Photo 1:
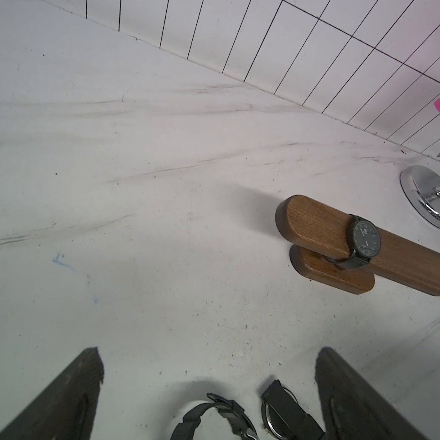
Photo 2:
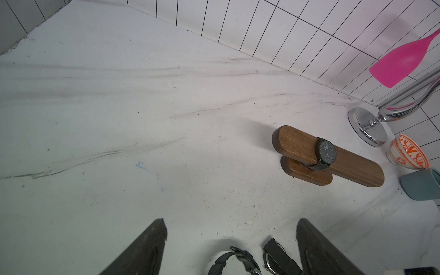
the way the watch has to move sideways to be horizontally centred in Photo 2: left.
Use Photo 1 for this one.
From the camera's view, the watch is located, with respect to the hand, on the right.
